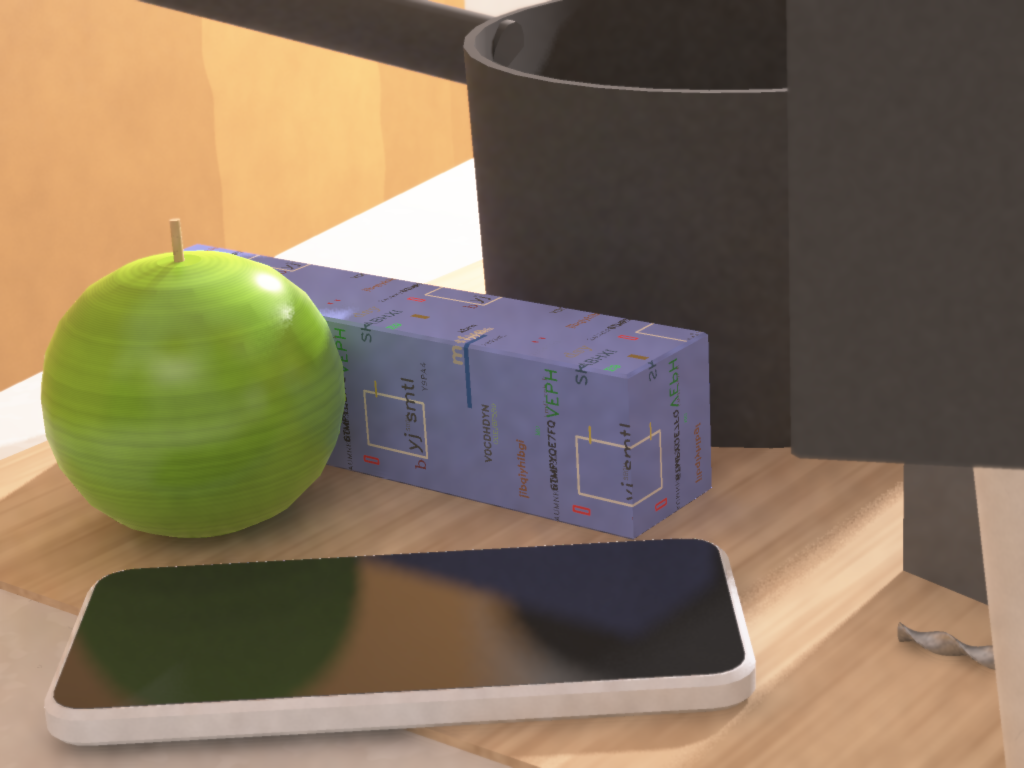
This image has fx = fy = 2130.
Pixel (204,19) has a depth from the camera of 1024 mm.
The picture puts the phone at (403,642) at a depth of 444 mm.
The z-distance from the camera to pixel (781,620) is 462 mm.
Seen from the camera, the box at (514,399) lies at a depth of 514 mm.
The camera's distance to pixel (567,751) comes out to 414 mm.
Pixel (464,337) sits 523 mm from the camera.
